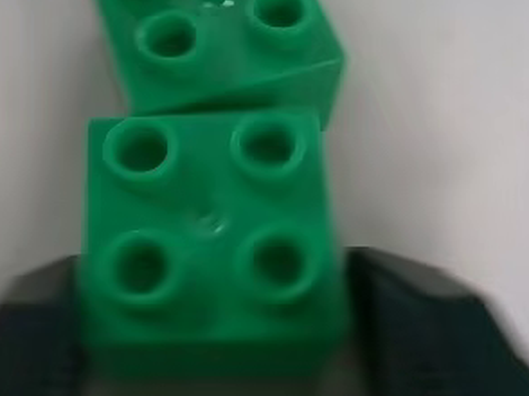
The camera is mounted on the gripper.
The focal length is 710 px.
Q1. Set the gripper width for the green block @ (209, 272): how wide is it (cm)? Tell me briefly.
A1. Approximately 3 cm.

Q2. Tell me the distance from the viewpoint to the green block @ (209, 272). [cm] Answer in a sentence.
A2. It's roughly 9 cm from the lens.

